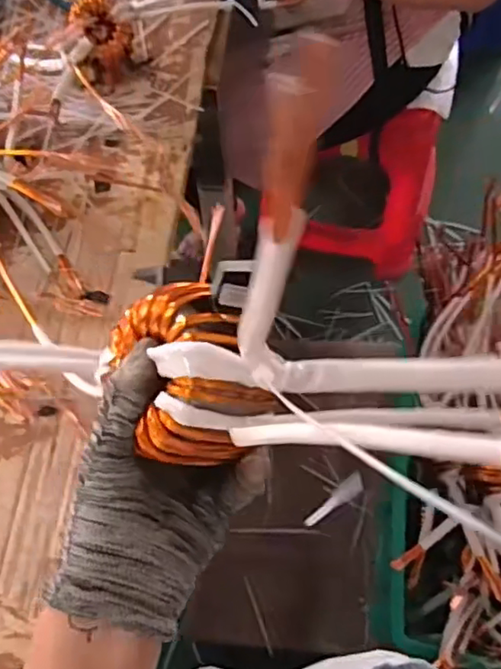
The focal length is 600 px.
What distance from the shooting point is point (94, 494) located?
25.5 centimetres

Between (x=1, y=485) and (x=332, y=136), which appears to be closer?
(x=1, y=485)

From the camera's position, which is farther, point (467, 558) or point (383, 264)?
point (383, 264)

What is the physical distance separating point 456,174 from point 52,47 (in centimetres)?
143.2

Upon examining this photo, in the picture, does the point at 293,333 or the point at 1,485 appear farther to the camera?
the point at 293,333

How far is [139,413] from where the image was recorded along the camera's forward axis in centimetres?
26.1

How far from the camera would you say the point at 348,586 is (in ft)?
3.471

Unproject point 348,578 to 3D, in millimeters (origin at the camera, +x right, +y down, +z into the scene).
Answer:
(168, 424, 1063)

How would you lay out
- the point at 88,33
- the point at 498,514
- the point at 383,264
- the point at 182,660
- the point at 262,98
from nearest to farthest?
the point at 88,33
the point at 498,514
the point at 262,98
the point at 182,660
the point at 383,264

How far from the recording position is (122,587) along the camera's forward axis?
255 mm

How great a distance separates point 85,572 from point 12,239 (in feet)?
1.644

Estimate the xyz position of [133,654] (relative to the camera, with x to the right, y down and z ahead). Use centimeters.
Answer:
(-5.2, 14.1, 26.0)

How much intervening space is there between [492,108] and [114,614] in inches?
71.18

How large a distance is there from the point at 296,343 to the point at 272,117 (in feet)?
1.501

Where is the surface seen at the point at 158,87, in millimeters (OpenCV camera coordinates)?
(-121, -321, 766)

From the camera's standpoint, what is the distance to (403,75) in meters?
0.997

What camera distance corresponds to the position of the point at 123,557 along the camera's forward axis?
0.839 feet

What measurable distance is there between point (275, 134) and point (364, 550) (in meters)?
0.743

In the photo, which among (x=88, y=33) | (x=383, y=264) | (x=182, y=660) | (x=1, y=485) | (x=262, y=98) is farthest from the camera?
(x=383, y=264)

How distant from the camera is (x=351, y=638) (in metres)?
1.030

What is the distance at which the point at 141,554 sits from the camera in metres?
0.261

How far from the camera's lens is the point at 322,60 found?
0.978 meters

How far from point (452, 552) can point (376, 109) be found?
2.346ft
